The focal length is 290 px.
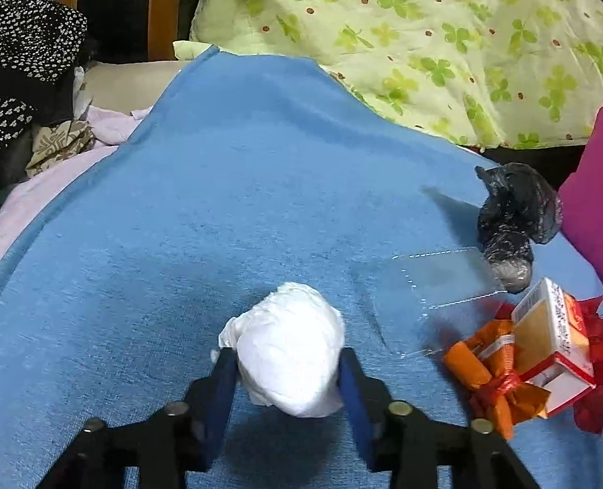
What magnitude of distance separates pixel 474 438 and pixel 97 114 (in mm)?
578

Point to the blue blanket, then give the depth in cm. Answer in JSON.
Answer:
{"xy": [193, 225], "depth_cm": 19.7}

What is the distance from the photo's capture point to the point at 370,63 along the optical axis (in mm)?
567

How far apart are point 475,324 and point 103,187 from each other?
1.048 feet

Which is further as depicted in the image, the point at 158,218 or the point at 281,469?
the point at 158,218

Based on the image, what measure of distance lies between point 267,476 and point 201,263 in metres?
0.13

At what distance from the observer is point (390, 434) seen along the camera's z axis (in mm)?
64

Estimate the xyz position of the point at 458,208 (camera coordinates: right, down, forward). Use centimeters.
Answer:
(17.2, -4.5, 27.9)

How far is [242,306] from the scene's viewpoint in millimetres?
153

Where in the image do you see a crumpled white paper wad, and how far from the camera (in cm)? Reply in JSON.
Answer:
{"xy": [292, 359], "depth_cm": 9.8}

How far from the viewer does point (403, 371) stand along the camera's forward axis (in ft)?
0.45

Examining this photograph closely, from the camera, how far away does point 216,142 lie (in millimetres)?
303

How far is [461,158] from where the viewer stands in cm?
43.0

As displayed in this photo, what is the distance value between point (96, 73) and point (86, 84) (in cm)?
7.1

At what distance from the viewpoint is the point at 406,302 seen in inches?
6.85

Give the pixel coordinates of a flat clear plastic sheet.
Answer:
[433,280]

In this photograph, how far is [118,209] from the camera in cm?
20.0

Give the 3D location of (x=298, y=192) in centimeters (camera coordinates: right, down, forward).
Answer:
(-0.2, -4.6, 24.6)

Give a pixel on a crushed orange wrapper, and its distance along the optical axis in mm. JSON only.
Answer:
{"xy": [484, 368], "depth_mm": 126}

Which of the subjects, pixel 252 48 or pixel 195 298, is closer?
pixel 195 298
